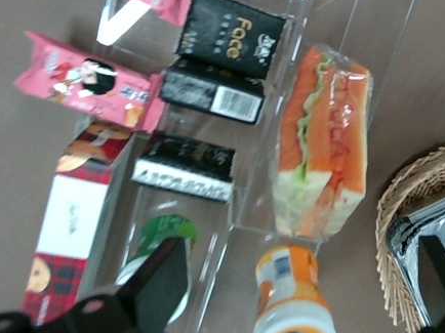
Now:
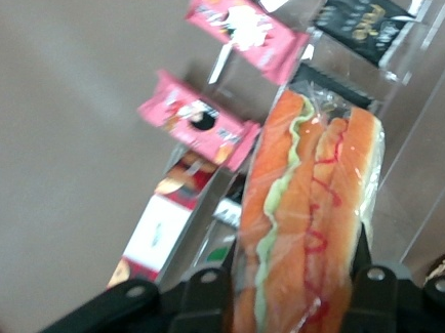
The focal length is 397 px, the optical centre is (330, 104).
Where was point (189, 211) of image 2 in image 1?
[105, 185]
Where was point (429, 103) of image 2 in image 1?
[350, 23]
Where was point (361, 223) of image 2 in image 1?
moved
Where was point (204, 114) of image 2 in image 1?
[98, 74]
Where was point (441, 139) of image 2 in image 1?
[369, 59]
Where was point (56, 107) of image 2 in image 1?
out of view
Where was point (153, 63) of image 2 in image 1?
[23, 29]
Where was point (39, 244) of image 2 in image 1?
out of view
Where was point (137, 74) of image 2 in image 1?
[7, 45]
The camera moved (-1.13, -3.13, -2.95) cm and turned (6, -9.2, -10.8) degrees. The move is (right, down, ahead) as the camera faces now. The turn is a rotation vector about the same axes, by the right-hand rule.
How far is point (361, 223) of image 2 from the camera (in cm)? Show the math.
In image 1: it moved, so can't triangulate
Depth by eye: about 12.7 cm
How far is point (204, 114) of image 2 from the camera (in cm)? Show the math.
In image 1: (98, 74)
Lens distortion: small
Corrected for the turn = (98, 74) rotated by (-6, 9.2, 10.8) degrees = (183, 82)
Shift in y = 82 - 114 = -32 px
Pixels from centre = 82 - 104 = -22 px
Depth = (focal length * move down - pixels from centre * move ahead) / shift = (397 * (-3.13) - (-22) * (-2.95)) / (-32) = (-1242.61 - 64.9) / (-32) = -1307.51 / (-32) = 40.9 cm
